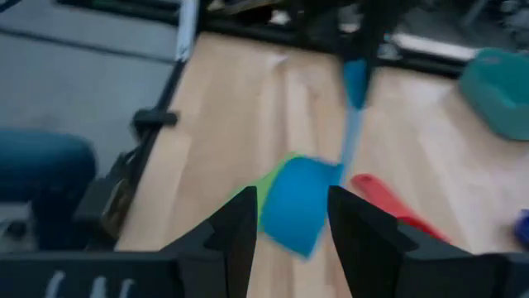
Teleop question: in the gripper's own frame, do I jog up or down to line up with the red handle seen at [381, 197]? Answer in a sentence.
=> For pointing at the red handle seen at [381, 197], the required vertical shift in gripper coordinates is down.
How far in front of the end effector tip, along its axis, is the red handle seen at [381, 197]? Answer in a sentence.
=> Only counting the approach direction, the red handle seen at [381, 197] is forward of the fingertip plane by 16.2 centimetres.
